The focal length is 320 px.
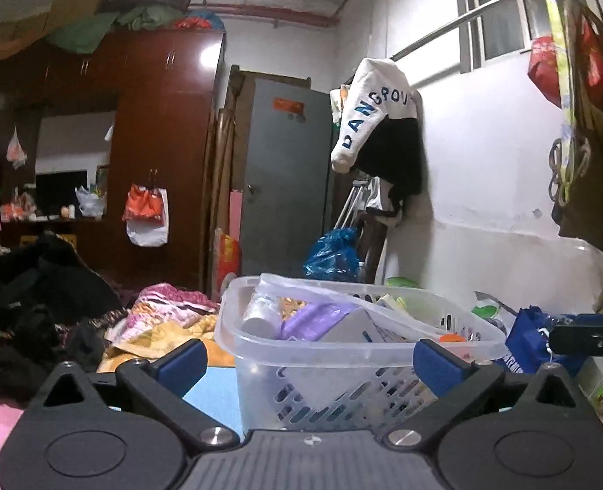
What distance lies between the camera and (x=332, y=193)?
9.569ft

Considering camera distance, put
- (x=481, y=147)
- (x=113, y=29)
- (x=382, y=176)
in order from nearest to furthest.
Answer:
(x=481, y=147), (x=382, y=176), (x=113, y=29)

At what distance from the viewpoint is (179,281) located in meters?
2.35

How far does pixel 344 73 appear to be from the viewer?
8.215 ft

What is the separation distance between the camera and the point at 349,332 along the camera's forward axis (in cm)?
28.2

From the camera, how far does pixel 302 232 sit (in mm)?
2878

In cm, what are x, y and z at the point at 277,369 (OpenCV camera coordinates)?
(-1.9, 9.6, 23.5)

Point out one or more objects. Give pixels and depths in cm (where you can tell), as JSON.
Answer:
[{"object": "purple packet", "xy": [314, 323], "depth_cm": 30.2}, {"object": "pale grey box", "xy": [352, 329], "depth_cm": 28.3}, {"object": "white bottle", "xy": [260, 319], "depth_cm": 31.9}, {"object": "crumpled clear plastic bag", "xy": [310, 293]}]

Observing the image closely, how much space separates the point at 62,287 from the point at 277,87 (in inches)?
93.23

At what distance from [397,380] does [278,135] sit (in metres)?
2.67

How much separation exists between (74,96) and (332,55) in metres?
2.44

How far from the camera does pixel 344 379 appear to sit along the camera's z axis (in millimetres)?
246

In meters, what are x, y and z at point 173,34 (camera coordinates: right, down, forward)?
(-1.027, -1.707, 2.008)

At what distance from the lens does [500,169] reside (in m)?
0.98

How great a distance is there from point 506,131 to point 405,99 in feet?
2.17

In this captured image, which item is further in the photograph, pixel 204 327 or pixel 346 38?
pixel 346 38

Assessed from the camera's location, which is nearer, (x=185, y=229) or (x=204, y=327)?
(x=204, y=327)

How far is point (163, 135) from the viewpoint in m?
2.17
